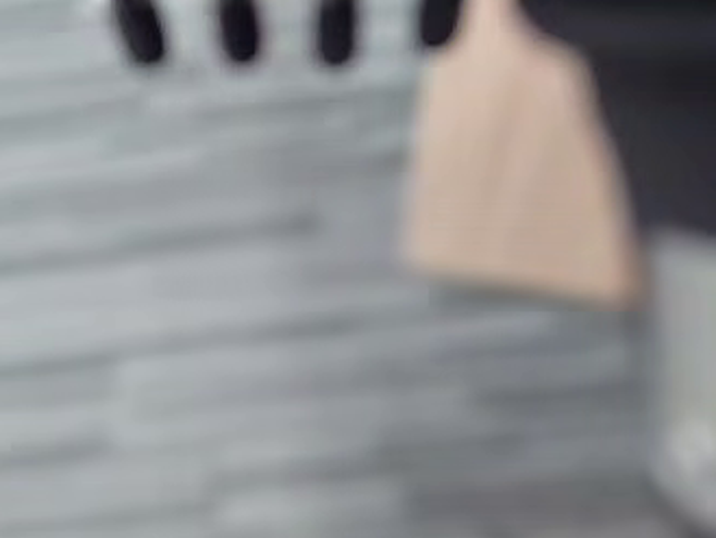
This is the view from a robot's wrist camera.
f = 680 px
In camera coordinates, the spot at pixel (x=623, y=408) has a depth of 50.6 cm.
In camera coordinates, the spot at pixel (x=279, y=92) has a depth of 74.0 cm.
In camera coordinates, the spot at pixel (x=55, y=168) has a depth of 68.0 cm.
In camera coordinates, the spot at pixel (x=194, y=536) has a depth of 44.3 cm.
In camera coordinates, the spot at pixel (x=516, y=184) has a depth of 46.5 cm.
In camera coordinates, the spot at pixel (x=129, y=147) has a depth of 69.7 cm.
